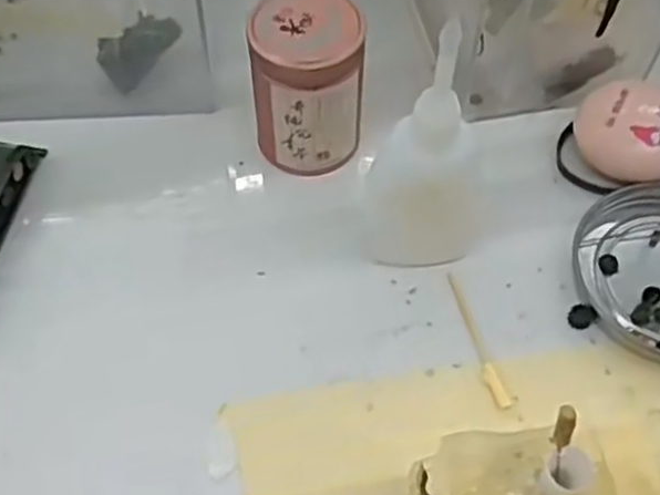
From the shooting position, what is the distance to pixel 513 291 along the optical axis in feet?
1.06

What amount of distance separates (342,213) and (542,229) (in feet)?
0.27

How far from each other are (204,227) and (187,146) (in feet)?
0.14

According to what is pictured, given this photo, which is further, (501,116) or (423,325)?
(501,116)

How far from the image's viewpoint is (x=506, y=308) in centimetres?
32.0

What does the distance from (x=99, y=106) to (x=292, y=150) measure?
99 mm

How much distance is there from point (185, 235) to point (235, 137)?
0.172ft

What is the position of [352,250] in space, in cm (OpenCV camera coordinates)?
(0.9, 0.1, 33.2)

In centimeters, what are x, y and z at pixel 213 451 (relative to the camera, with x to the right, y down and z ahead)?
(-4.1, 7.2, 28.8)

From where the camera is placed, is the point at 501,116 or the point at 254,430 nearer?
the point at 254,430

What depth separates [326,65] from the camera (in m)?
0.30

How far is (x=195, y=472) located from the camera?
0.933 feet

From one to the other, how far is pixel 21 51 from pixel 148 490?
0.22 m

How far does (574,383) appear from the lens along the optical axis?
30.3 cm

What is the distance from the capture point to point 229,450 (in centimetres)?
28.8

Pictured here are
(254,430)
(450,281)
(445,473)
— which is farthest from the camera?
(450,281)

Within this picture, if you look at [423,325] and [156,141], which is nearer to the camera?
[423,325]

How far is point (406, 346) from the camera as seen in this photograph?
0.31 meters

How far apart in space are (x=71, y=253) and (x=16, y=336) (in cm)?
4.1

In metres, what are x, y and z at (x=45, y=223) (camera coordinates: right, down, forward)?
(-0.120, -0.010, 0.346)

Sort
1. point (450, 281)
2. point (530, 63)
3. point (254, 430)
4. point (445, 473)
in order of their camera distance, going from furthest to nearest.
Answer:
point (530, 63) > point (450, 281) > point (254, 430) > point (445, 473)

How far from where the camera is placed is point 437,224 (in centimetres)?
30.0

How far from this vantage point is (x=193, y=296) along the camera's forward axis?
326 millimetres
